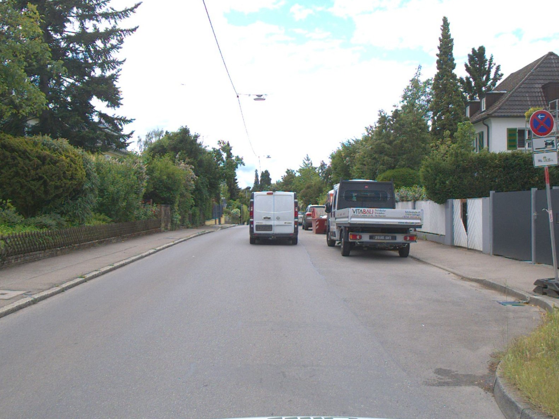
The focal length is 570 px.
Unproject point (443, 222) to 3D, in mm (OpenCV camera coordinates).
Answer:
(5976, 434, 20834)

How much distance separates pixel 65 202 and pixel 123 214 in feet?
23.9

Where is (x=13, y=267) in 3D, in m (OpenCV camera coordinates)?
(-5.67, 1.18, 12.26)

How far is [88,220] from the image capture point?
18.6 m

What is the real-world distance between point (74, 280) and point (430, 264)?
28.0 ft

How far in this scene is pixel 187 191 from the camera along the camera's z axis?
36146mm

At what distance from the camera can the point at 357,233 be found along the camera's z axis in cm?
1632

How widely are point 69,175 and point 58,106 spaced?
1116 cm

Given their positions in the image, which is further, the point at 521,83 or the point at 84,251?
the point at 521,83

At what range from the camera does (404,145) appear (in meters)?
32.7

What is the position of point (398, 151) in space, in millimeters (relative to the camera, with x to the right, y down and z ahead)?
(6957, -3247, 33465)

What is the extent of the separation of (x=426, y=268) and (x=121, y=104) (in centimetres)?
2112

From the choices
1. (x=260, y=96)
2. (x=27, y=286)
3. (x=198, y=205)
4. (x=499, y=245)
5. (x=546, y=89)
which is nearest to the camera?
(x=27, y=286)

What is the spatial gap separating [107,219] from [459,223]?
1290 centimetres

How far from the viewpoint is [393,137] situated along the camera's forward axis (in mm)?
32482

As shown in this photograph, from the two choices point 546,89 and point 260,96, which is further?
point 546,89

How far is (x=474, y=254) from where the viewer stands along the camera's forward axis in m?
15.8

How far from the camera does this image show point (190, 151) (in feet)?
147

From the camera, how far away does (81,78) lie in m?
29.7

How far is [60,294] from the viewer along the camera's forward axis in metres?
9.76

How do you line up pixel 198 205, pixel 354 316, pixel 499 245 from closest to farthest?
pixel 354 316
pixel 499 245
pixel 198 205

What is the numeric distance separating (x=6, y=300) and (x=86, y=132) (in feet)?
79.5

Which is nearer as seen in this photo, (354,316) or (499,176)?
(354,316)
